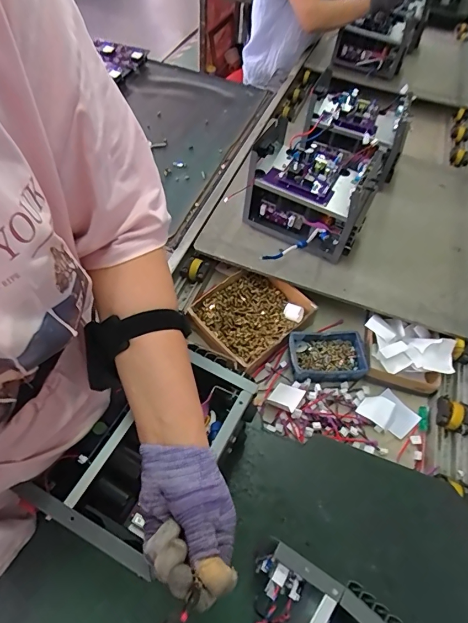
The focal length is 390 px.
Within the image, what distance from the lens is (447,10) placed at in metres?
1.847

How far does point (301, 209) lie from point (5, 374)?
2.120ft

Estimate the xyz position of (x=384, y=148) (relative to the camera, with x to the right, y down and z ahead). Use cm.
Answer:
(36.3, -39.5, 93.3)

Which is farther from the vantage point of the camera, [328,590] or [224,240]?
[224,240]

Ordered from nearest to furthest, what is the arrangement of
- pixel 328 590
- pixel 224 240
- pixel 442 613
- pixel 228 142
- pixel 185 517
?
1. pixel 185 517
2. pixel 328 590
3. pixel 442 613
4. pixel 224 240
5. pixel 228 142

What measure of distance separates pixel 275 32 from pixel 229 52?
1.153m

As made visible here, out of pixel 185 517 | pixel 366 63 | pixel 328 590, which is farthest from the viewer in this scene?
pixel 366 63

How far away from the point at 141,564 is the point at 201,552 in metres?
0.117

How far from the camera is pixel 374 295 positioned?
2.679 feet

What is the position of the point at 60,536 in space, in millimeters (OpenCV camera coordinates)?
(-227, 294, 506)

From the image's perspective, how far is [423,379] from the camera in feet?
2.514

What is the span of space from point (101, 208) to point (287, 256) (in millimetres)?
581

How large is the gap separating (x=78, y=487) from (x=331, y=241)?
2.175ft

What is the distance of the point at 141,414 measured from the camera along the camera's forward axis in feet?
1.146

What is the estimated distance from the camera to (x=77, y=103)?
0.851 ft

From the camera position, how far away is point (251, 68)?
1.574m

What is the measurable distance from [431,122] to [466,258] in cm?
78.8

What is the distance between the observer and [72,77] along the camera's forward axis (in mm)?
252

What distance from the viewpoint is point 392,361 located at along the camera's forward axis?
0.764 metres

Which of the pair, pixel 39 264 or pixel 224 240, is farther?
pixel 224 240

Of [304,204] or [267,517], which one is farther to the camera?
[304,204]

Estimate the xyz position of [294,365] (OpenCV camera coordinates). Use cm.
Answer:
(11.7, 10.3, 74.3)

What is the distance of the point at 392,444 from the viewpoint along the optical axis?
27.88 inches
